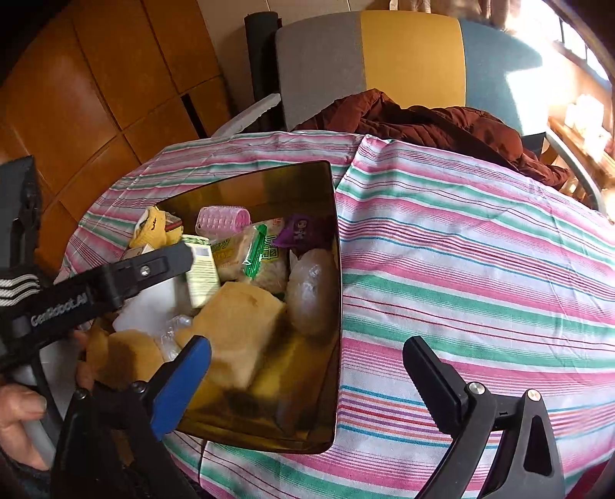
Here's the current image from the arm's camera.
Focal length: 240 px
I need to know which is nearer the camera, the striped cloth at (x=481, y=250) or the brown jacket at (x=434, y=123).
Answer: The striped cloth, by the look of it.
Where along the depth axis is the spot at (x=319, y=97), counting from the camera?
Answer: Roughly 78.1cm.
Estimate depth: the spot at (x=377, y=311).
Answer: I'd estimate 19.3cm.
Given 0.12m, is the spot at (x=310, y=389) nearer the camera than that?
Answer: No.
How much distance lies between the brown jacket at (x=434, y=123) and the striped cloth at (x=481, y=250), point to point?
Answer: approx 35.7cm
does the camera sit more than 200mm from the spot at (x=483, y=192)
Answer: Yes.
